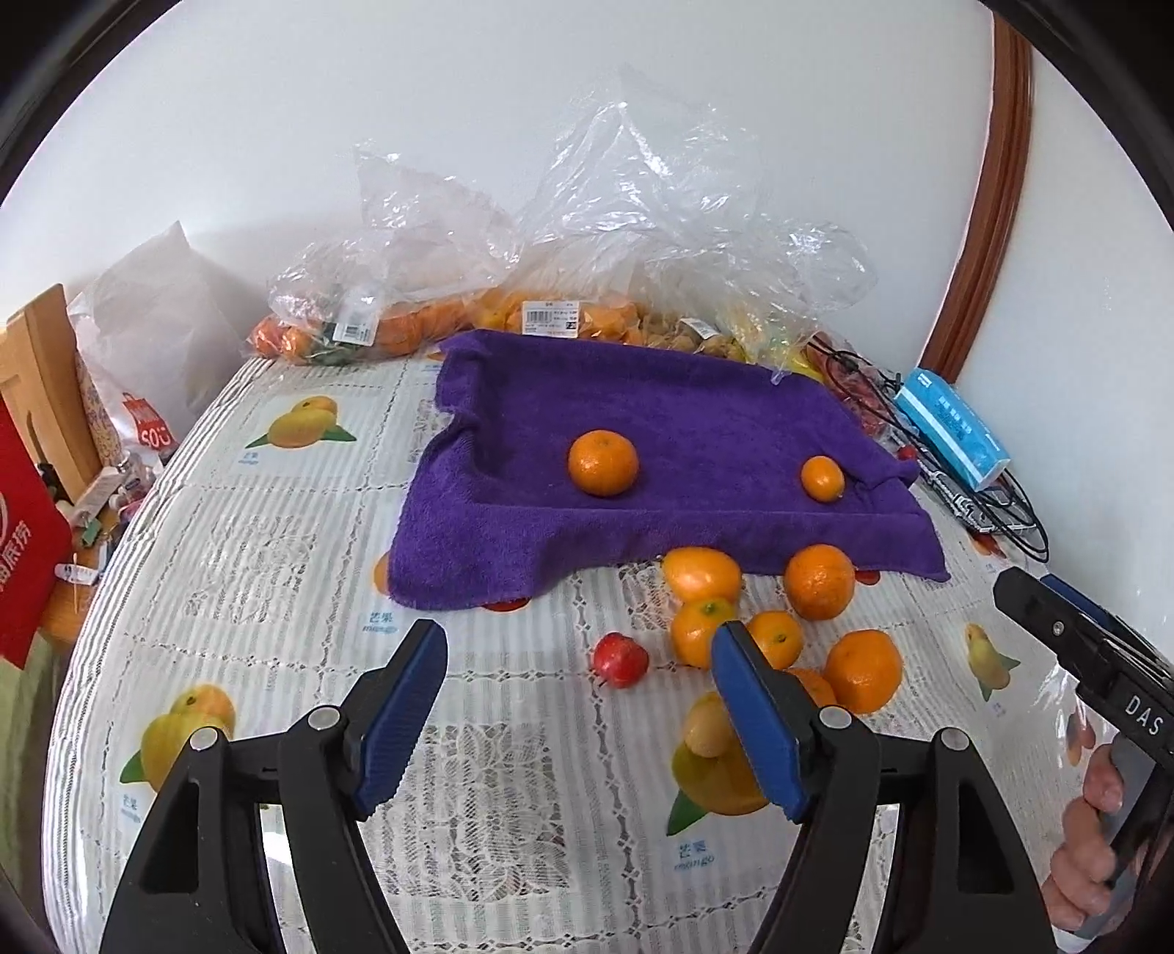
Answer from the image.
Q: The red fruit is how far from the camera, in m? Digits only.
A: 0.181
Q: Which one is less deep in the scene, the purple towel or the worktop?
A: worktop
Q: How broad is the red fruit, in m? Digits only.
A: 0.025
